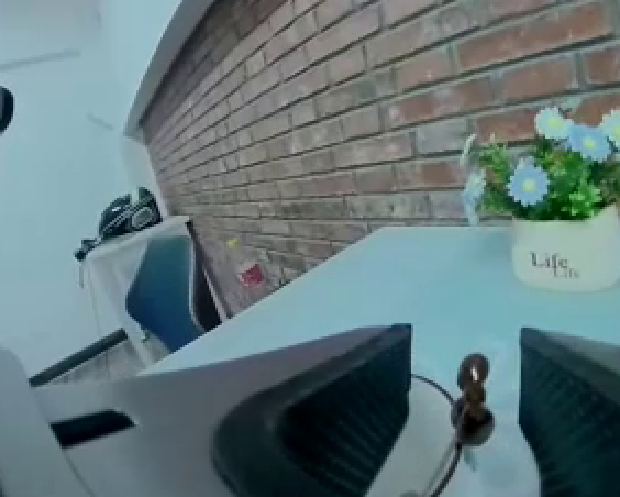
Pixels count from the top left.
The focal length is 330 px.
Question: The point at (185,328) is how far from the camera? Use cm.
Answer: 90.4 cm

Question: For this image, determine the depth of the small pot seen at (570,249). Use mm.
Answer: 234 mm

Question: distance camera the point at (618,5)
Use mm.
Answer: 187 mm

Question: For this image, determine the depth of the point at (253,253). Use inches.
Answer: 55.3 in

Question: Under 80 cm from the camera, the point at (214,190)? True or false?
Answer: false

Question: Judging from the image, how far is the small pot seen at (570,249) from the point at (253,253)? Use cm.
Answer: 125.1 cm

